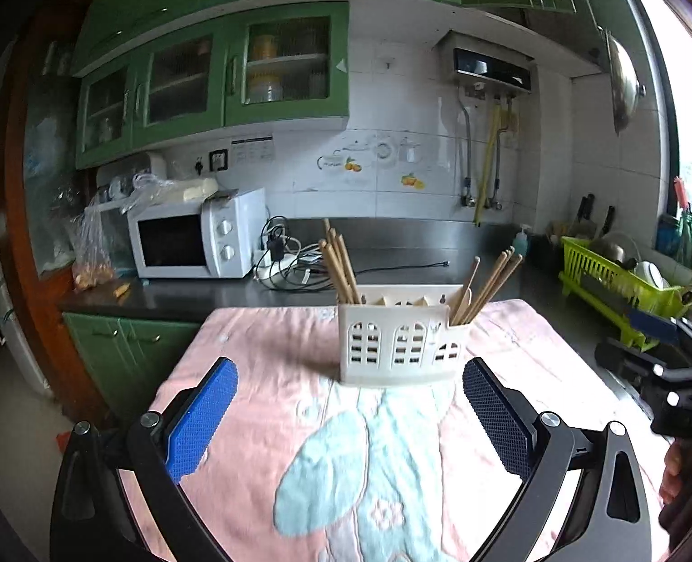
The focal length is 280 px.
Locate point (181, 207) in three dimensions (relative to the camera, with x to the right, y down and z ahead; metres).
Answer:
(-0.495, -0.218, 0.715)

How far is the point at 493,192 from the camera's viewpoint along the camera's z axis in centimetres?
104.2

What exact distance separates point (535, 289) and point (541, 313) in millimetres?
183

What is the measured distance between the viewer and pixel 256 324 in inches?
22.29

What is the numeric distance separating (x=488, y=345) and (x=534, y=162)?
2.958 feet

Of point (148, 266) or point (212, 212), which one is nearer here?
point (212, 212)

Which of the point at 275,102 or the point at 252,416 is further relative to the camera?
the point at 275,102

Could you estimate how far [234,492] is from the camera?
0.229 meters

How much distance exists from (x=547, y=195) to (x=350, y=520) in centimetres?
125.7

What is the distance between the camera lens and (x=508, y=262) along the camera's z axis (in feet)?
0.966

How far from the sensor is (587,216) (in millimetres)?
826

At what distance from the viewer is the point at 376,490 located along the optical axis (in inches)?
9.69

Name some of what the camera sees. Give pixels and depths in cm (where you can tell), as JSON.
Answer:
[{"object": "white plastic utensil holder", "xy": [400, 350], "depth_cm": 37.7}, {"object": "steel counter", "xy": [416, 259], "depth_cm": 101.3}, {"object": "soap bottle", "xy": [520, 241], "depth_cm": 97.0}, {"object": "green dish rack", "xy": [620, 286]}, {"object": "white microwave", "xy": [193, 237], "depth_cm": 75.0}]

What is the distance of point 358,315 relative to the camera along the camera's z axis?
0.358 meters

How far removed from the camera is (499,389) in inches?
3.16

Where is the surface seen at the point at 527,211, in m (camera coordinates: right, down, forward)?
(0.783, -0.300, 0.996)

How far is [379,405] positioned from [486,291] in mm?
215

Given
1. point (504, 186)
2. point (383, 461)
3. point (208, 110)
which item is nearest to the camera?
point (383, 461)
